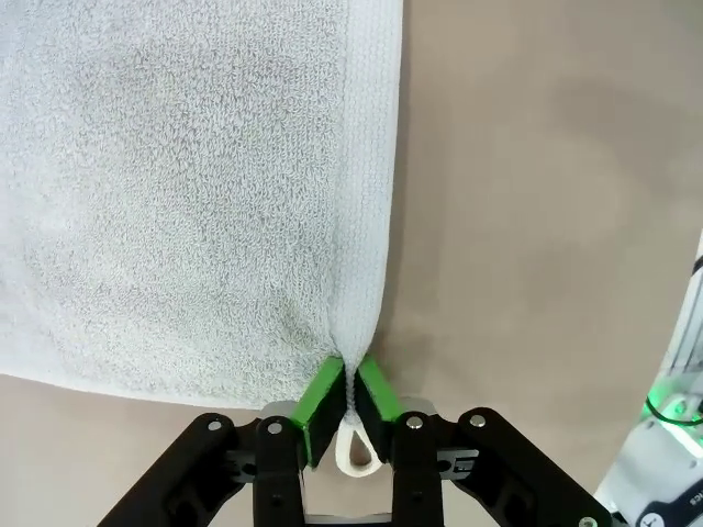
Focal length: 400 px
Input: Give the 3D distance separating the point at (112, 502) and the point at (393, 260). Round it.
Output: About 23 centimetres, straight-line.
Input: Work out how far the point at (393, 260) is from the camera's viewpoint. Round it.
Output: 14 centimetres or so.
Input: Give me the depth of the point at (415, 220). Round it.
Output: Depth: 13 centimetres.
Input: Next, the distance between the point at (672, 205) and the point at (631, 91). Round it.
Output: ~5 centimetres
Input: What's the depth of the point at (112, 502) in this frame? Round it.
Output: I'd estimate 19 centimetres.
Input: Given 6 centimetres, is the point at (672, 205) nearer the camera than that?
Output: nope
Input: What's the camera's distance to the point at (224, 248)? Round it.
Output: The camera is 14 centimetres from the point at (224, 248).
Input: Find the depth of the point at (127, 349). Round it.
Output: That's 15 centimetres.
